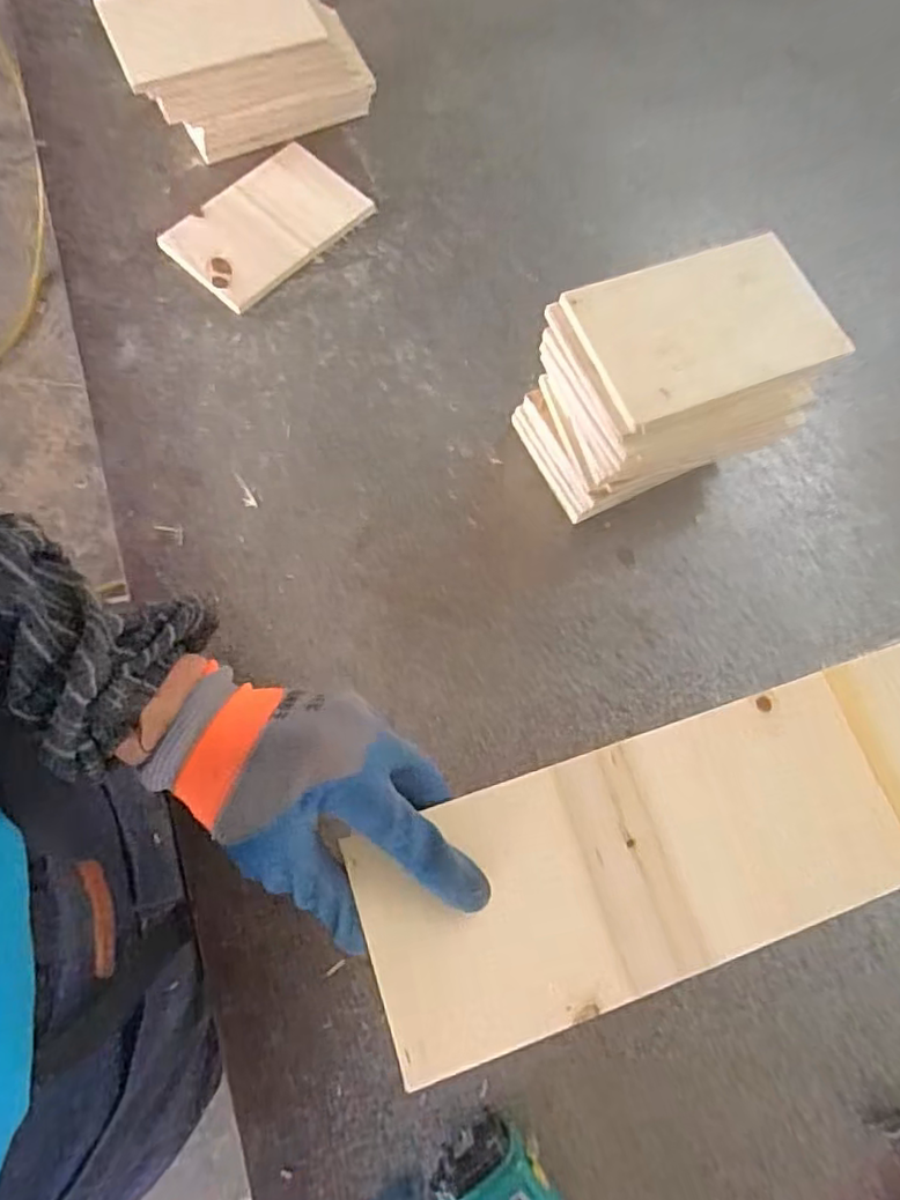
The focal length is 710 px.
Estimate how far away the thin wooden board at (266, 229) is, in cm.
70.0
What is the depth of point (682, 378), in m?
0.525
